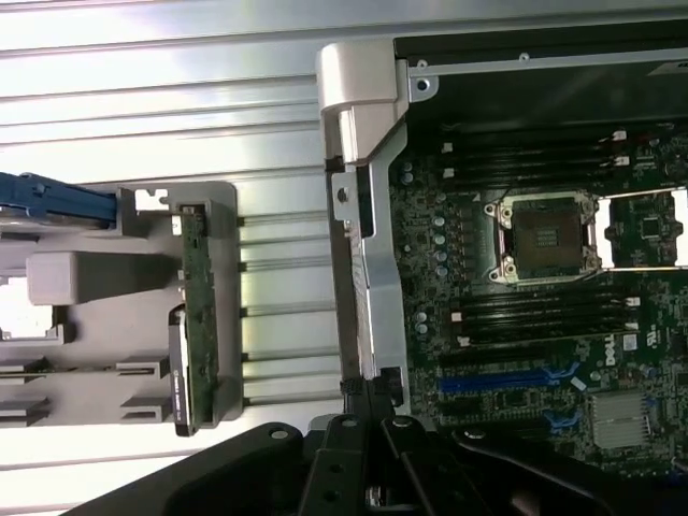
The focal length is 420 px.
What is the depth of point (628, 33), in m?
0.204
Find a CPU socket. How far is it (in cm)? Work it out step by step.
Pixel: (545, 230)
Edges: (496, 242), (595, 234)
Size in the image = sqrt((595 - 496)^2 + (242 - 234)^2) = 99 px
Actual size ≈ 8.3 cm
Distance = focal length * actual size / size in the image = 420 * 8.3 / 99 = 35.2 cm
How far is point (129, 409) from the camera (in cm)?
34.2
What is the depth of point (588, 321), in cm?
35.5
